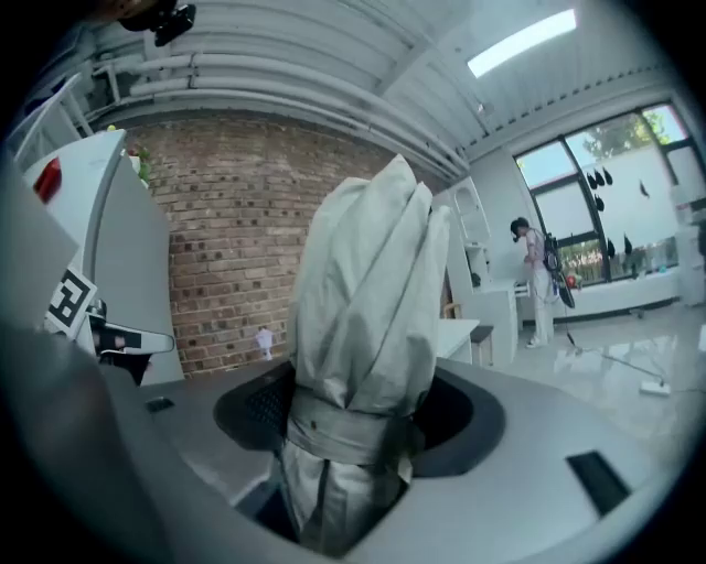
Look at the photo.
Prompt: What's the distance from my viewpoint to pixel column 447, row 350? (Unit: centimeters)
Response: Estimated at 59.1 cm.

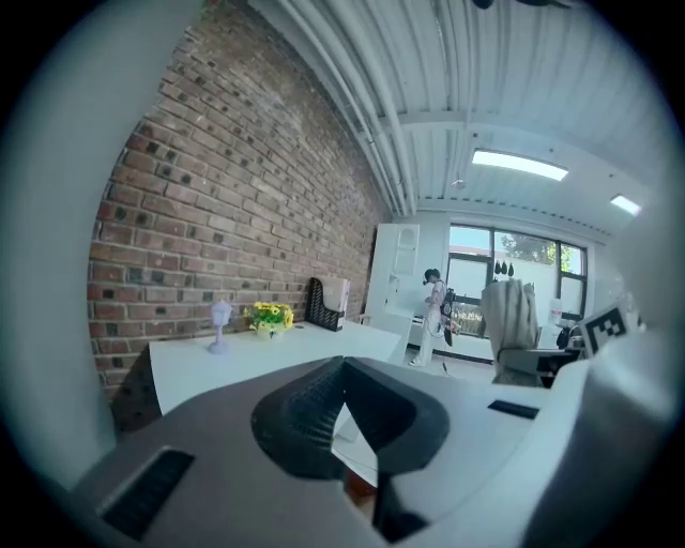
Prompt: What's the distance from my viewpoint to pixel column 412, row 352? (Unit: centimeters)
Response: Estimated at 264.9 cm.

